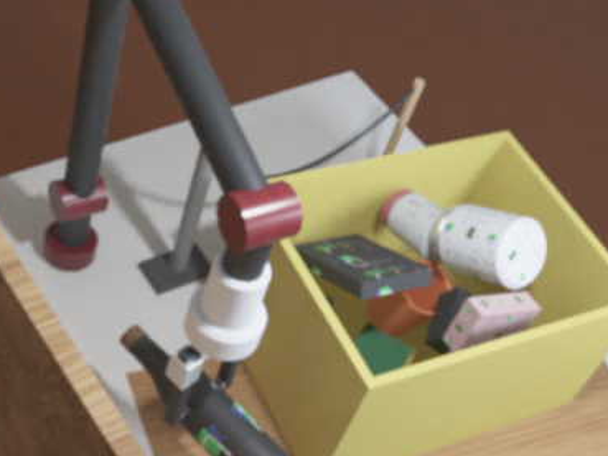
pixel (384,158) depth from viewpoint (m): 1.40
distance camera to pixel (391,313) (m): 1.40
camera range to the bottle seen at (215,420) (m): 1.17
depth at the box seen at (490,320) (m): 1.28
pixel (262,407) depth (m): 1.37
pixel (468,249) observed depth (m): 1.32
lens-to-pixel (483,405) distance (m): 1.35
pixel (81,221) z distance from camera (m): 1.38
